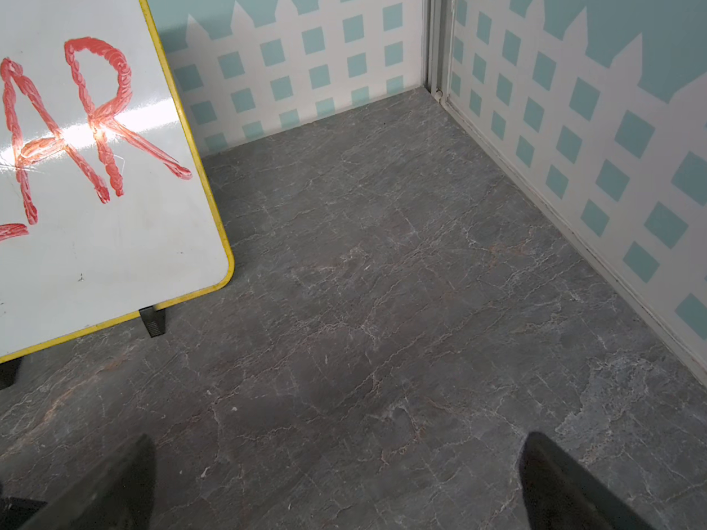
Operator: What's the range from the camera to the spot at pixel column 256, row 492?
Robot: ~28.9 cm
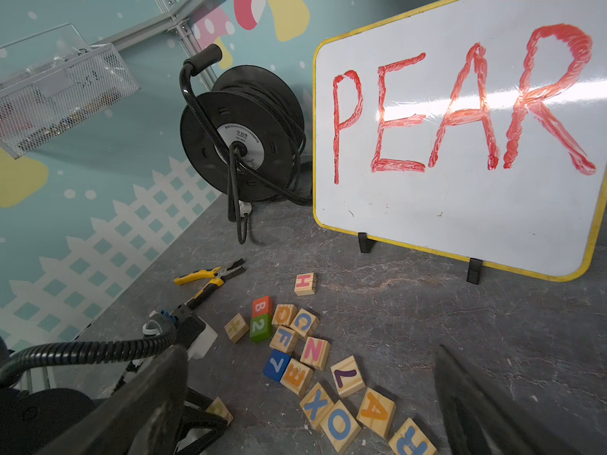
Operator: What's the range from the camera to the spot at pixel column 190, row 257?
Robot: ~62.7 cm
